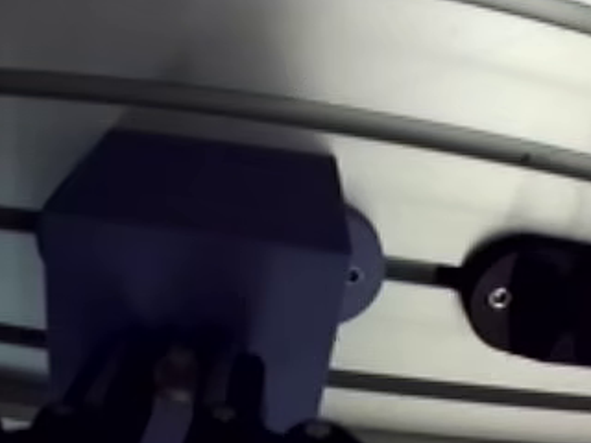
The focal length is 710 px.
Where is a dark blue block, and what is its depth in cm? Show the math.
Position in the image: (194, 235)
Endpoints: (46, 260), (341, 297)
Span in pixels = √((341 − 46)² + (297 − 260)²) = 297 px
Real span ≈ 7.3 cm
Depth = focal length × real span ÷ span in pixels = 710 × 7.3 ÷ 297 = 17.5 cm
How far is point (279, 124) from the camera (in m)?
0.222
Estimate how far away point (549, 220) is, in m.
0.239
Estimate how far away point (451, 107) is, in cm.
21.9
